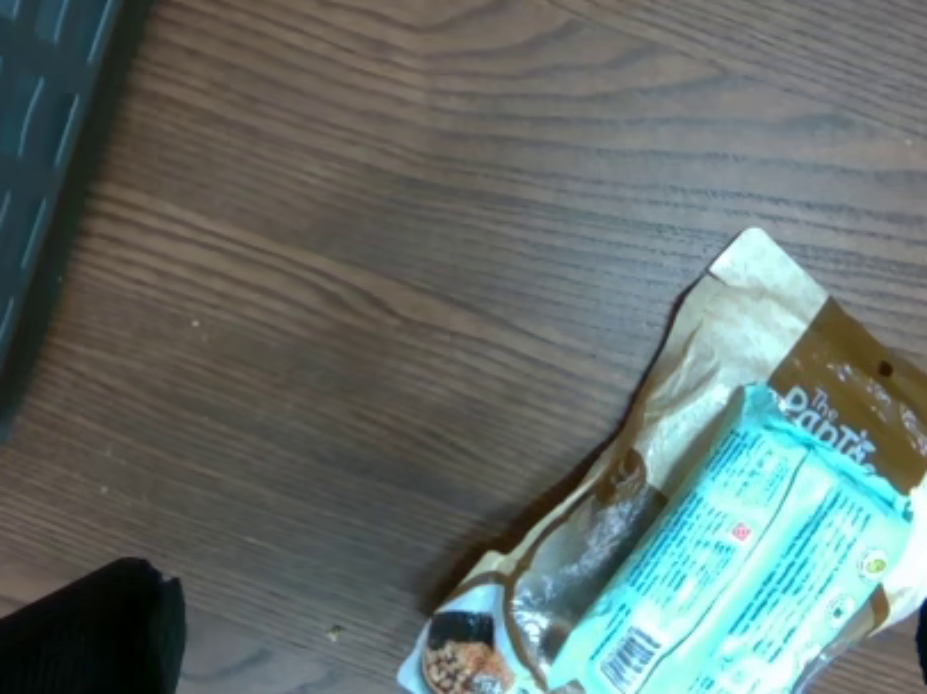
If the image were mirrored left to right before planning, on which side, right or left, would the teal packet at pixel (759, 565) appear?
left
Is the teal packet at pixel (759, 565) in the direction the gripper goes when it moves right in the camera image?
yes
